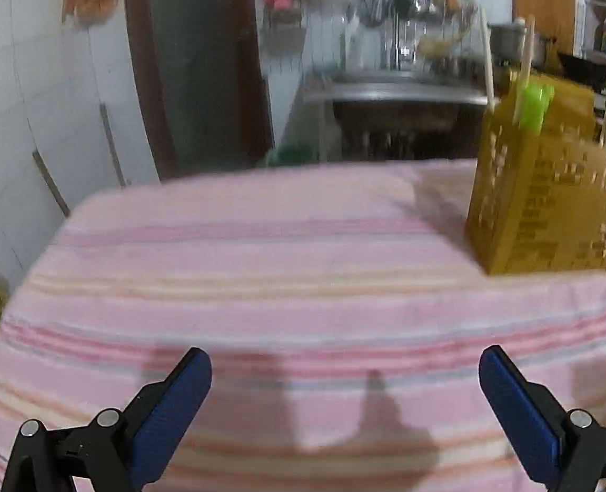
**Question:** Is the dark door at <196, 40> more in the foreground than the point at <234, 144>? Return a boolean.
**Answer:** true

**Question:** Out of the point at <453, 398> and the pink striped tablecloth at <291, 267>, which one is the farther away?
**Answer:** the pink striped tablecloth at <291, 267>

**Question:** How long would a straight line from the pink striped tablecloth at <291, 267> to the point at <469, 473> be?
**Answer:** 20.5 centimeters

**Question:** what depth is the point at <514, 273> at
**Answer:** 23.8 centimeters

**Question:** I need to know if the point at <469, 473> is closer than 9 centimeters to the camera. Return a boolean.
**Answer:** false

